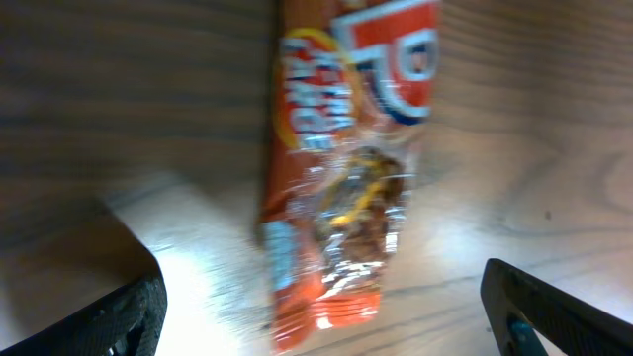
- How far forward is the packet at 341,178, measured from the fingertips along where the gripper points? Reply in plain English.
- The along-axis distance from the fingertips to the packet at 341,178 works out to 1.6 cm.
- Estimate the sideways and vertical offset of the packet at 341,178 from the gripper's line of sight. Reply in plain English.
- In the plane at right angles to the fingers, the tool must move to align with the packet at 341,178 by 0.8 cm to the right and 3.1 cm up.
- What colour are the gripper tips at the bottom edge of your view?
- Black
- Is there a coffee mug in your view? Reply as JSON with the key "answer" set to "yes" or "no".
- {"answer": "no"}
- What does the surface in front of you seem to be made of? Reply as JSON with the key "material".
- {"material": "wood"}
